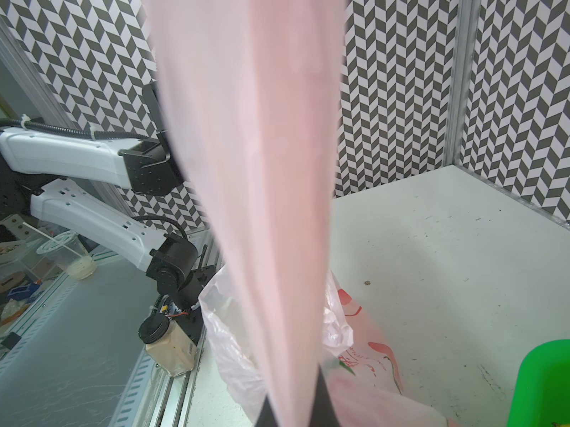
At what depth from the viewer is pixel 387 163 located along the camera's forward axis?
2.431ft

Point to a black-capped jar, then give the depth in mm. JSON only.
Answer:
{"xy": [171, 346], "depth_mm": 370}

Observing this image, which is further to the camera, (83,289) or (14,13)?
(83,289)

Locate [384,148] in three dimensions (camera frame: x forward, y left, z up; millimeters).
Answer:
(721, -301, 183)

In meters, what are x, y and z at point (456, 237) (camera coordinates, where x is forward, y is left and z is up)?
(0.490, -0.357, -0.047)

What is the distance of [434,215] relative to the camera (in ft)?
1.853

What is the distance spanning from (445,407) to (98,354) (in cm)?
61.8

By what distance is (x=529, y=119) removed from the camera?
1.602 ft

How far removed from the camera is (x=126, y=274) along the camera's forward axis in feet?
2.282

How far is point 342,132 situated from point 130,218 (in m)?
0.563

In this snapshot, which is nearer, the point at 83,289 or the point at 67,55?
the point at 67,55

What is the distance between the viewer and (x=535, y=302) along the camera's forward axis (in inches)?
13.63

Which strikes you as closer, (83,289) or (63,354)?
(63,354)

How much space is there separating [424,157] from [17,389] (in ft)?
3.672

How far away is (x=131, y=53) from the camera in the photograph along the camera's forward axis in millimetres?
578

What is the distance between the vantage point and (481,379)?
28.7cm

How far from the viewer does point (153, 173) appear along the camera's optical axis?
33.0 centimetres

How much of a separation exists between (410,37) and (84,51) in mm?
768
